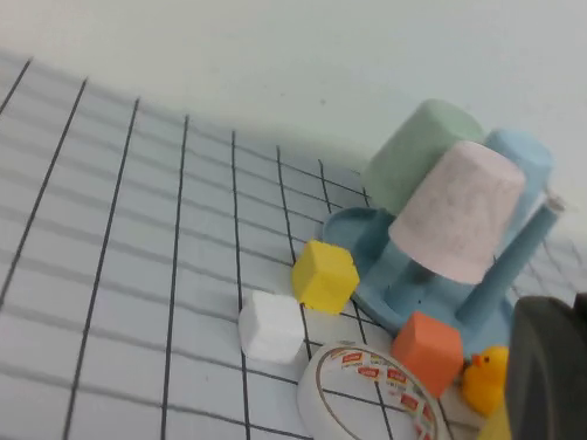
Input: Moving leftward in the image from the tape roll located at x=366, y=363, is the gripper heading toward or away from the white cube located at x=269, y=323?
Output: toward
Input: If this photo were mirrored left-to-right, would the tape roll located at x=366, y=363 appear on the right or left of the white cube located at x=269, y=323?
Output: left
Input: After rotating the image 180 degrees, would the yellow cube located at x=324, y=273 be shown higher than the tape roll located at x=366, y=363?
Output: no
